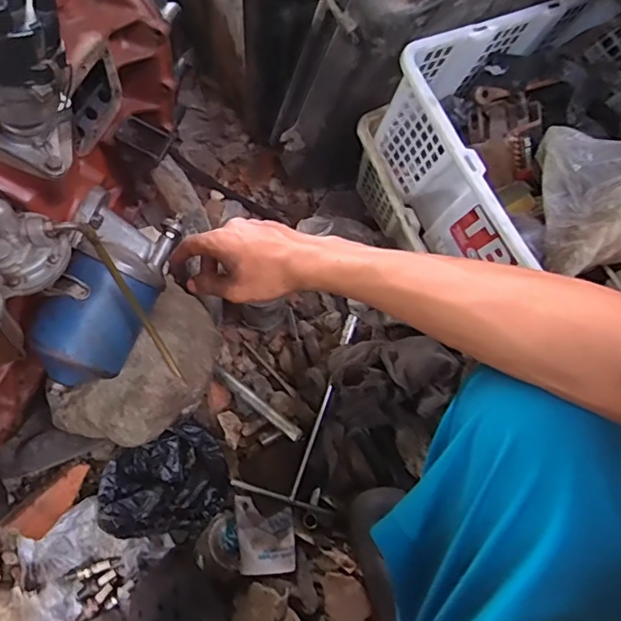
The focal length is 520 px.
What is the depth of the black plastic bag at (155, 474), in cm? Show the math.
Edges: (97, 487), (231, 487)
Physical size: about 18.8 cm
Size in pixels = 231 - 97 = 134 px
Depth = focal length * physical size / size in pixels = 520 * 18.8 / 134 = 73.0 cm
